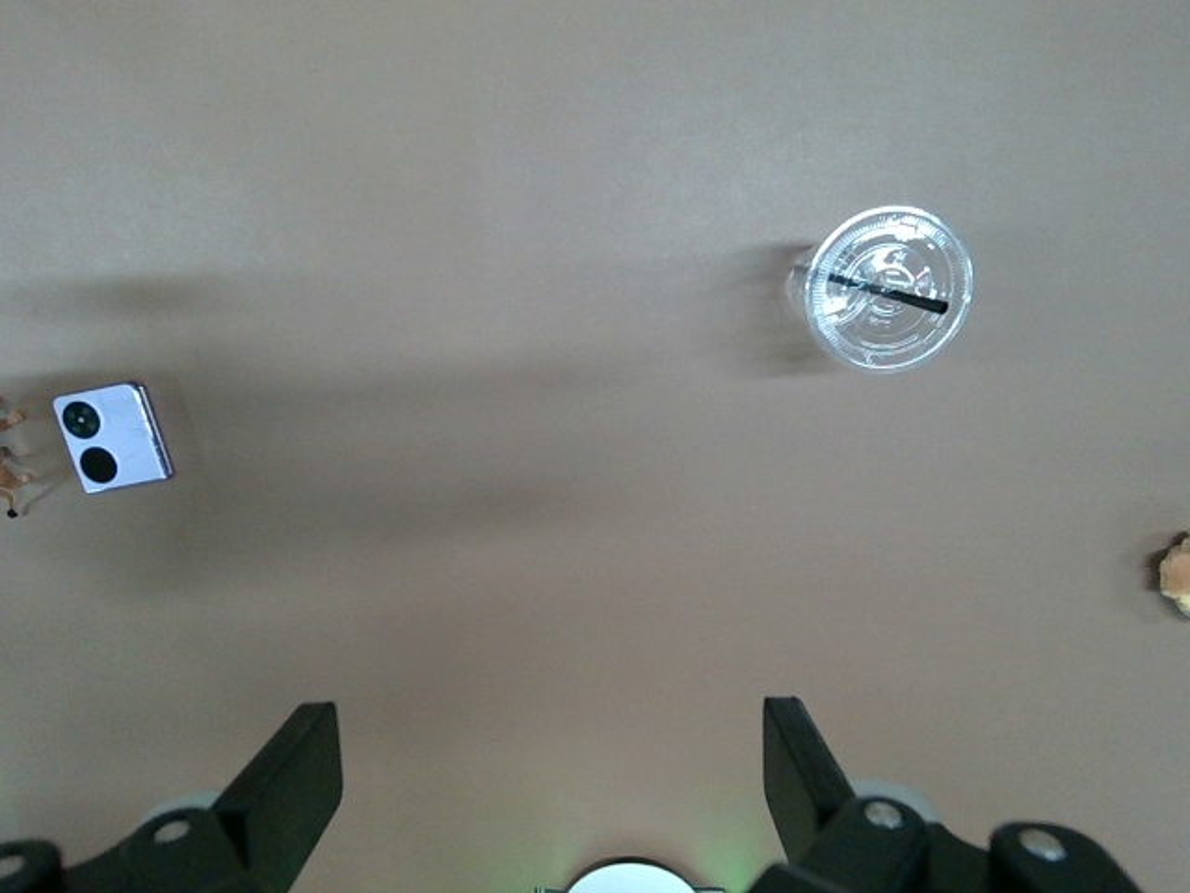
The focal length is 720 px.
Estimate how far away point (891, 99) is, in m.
0.520
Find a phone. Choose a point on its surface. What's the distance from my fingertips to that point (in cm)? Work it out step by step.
Where the fingertips would meet: at (552, 711), depth ≈ 16.4 cm
Phone: at (114, 438), depth ≈ 59.6 cm
Ahead = object depth - fingertip depth = 59.6 - 16.4 = 43.2 cm
Right of the fingertips ≈ -39.4 cm
Down from the fingertips ≈ -6.9 cm
Straight-line distance = sqrt(ahead^2 + right^2 + down^2) = sqrt(43.2^2 + (-39.4)^2 + (-6.9)^2) = 58.9 cm
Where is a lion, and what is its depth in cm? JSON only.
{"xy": [17, 466], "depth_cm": 62.5}
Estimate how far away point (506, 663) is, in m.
0.649
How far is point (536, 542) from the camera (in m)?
0.618
